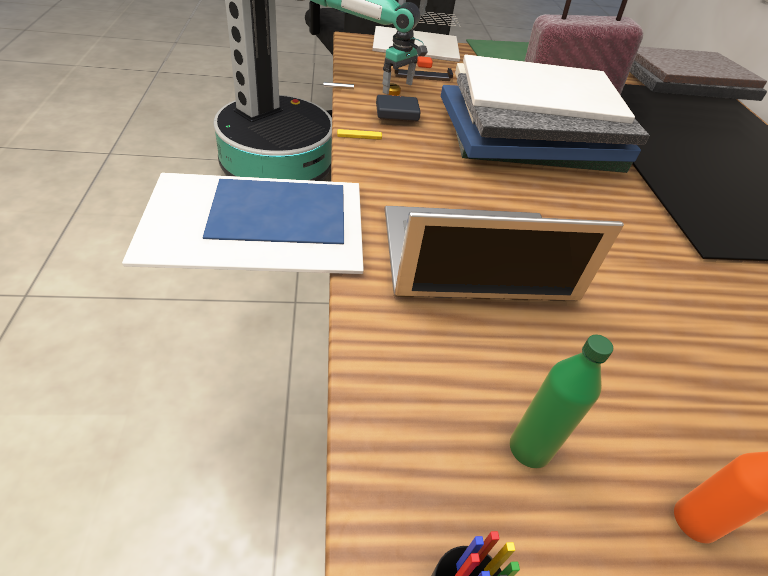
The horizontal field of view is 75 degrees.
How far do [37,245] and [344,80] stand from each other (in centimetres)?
144.5

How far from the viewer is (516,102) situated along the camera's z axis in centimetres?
132.2

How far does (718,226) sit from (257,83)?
1947 millimetres

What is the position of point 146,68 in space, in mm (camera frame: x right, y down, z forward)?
(-1556, -1438, 3273)

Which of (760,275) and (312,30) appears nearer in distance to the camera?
(760,275)

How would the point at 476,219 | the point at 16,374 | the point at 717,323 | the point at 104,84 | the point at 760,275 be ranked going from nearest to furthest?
the point at 476,219, the point at 717,323, the point at 760,275, the point at 16,374, the point at 104,84

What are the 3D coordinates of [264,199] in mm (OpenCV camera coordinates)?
(-279, -207, 1166)

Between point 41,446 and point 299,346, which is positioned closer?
point 41,446

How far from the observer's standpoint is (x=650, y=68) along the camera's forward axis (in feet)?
6.33

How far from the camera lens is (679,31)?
270.0 cm

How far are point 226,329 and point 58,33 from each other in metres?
3.05

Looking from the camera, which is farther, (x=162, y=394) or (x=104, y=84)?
(x=104, y=84)

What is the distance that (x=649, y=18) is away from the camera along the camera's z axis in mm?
2958

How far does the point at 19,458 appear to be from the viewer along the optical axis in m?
1.46

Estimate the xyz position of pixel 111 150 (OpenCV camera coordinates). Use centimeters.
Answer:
(-141.2, -71.2, 258.8)

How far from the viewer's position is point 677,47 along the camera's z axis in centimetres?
271.3

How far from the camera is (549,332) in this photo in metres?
1.00

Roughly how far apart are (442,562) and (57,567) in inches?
47.15

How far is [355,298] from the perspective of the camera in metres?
1.01

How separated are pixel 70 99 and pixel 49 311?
1692mm

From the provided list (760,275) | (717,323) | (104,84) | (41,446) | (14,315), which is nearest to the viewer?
(717,323)

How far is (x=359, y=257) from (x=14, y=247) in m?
1.75

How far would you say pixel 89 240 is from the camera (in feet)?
6.94
